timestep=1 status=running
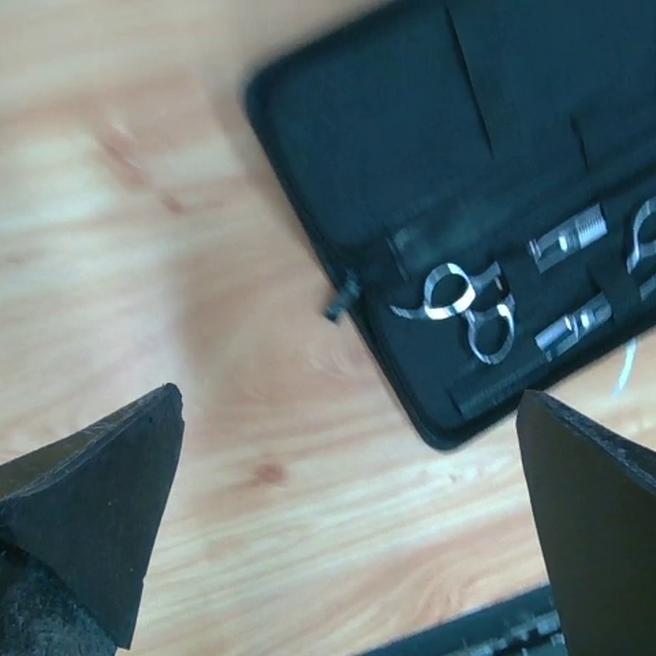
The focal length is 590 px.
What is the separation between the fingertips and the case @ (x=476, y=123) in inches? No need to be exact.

About 8 inches straight-line.

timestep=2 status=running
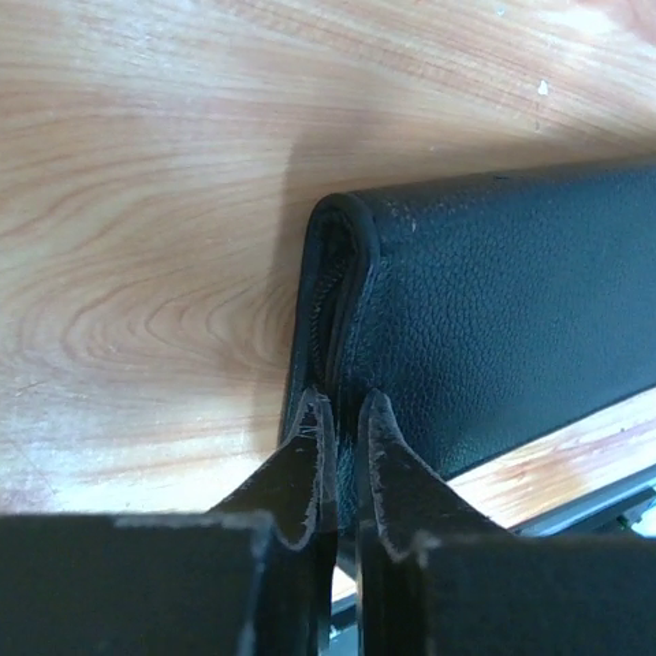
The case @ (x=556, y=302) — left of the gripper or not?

nope

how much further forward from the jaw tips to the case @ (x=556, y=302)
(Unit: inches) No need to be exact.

2 inches along the approach axis.

